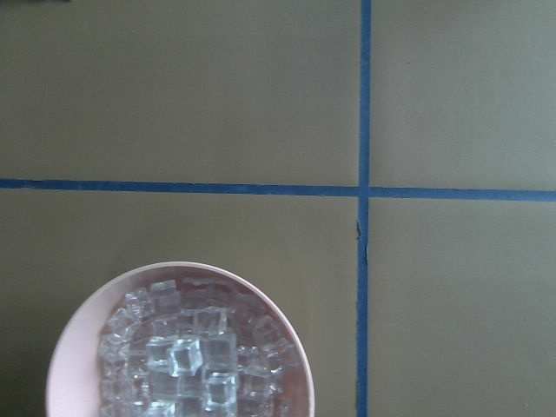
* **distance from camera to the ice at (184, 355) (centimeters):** 33.5
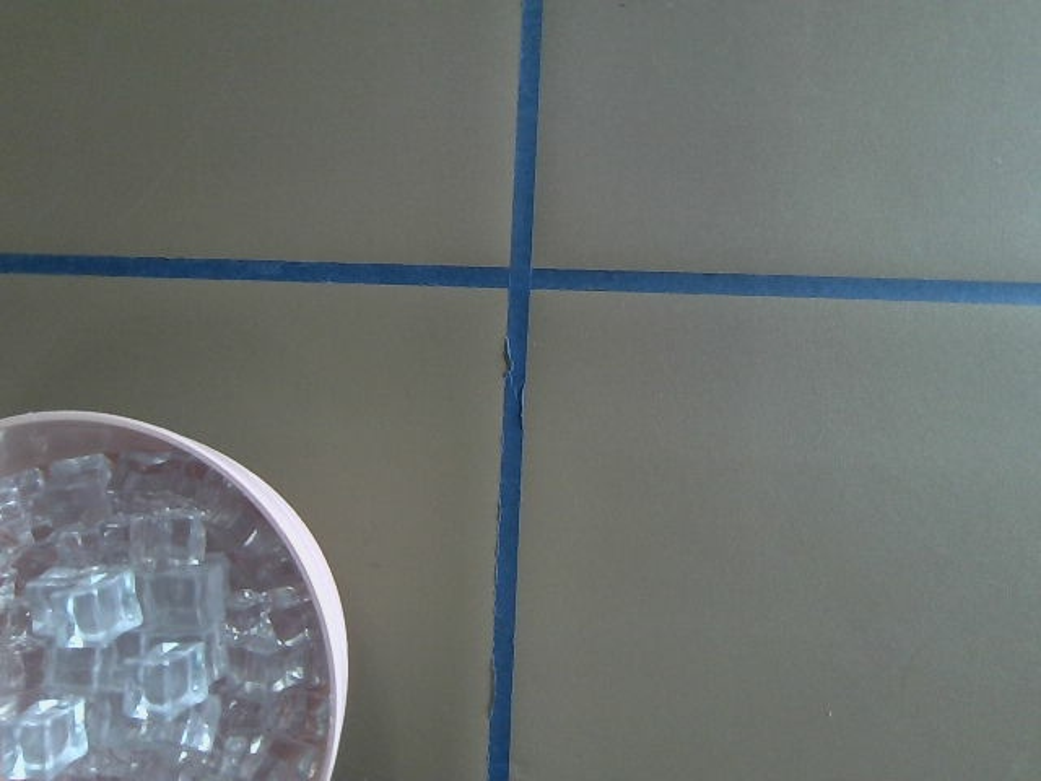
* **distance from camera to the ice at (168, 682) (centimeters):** 30.2
